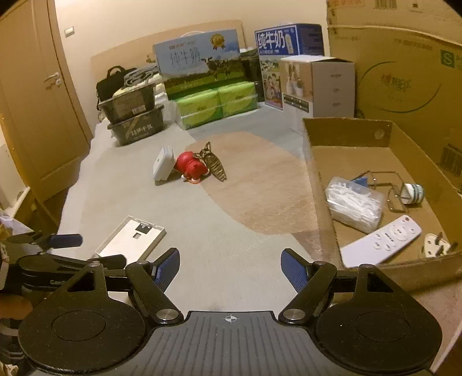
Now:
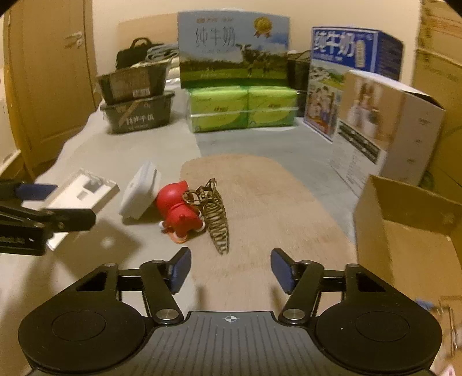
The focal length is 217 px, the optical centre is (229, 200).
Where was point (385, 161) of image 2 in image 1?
[313, 108]
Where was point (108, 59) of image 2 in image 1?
[88, 92]
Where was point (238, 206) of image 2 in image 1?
[227, 159]
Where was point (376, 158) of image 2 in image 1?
[308, 109]
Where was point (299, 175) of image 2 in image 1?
[263, 136]
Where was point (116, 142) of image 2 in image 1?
[127, 149]
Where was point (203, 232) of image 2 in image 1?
[209, 175]
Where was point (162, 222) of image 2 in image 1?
[183, 175]
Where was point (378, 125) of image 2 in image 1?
[303, 88]
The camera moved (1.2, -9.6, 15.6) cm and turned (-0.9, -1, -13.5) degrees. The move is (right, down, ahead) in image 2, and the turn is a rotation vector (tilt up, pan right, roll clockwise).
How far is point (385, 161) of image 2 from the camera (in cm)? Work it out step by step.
Same point in image 1: (313, 108)
Lens distortion: too large to triangulate
Depth by eye ~ 22.9 cm
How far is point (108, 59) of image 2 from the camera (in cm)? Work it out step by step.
Same point in image 1: (88, 92)
Lens distortion: too large to triangulate
Depth by eye ~ 113.3 cm
